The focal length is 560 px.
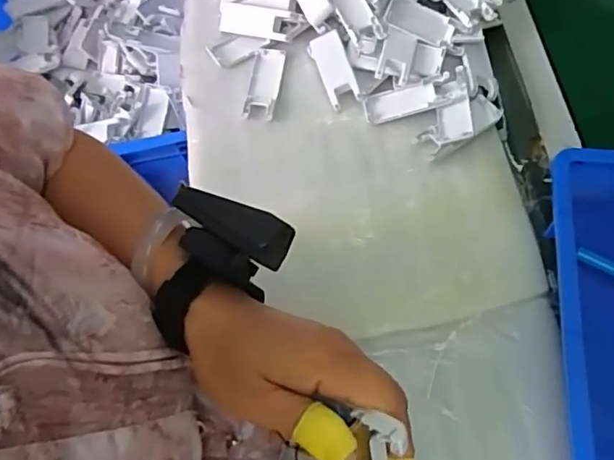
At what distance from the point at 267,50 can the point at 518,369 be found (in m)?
0.462

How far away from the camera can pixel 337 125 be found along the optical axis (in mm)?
646

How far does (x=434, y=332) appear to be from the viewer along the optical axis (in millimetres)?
549

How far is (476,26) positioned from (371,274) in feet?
1.056

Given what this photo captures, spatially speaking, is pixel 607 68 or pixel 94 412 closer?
pixel 94 412

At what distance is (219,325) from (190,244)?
5.0 centimetres

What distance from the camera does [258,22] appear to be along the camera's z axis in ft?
2.264

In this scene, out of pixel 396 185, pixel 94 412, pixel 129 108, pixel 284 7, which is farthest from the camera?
pixel 129 108

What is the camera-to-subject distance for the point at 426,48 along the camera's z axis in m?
0.635

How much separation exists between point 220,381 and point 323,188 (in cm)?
35.3

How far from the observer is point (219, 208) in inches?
13.12

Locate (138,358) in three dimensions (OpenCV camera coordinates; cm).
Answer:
(-8.5, 6.4, 30.1)

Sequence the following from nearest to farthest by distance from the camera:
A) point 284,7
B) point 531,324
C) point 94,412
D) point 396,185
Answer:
point 94,412 → point 531,324 → point 396,185 → point 284,7

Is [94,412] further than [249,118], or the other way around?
[249,118]

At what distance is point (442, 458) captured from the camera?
0.511 m

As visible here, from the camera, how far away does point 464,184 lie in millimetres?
594

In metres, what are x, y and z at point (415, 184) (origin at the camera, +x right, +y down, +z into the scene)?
(0.119, -0.052, 0.601)

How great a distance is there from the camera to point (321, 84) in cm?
66.3

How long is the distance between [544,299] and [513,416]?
114 mm

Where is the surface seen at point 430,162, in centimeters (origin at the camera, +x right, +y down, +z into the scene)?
(13.8, -7.7, 60.7)

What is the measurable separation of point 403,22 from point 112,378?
51.4cm

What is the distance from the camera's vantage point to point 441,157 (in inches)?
23.92

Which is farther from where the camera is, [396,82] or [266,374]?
[396,82]
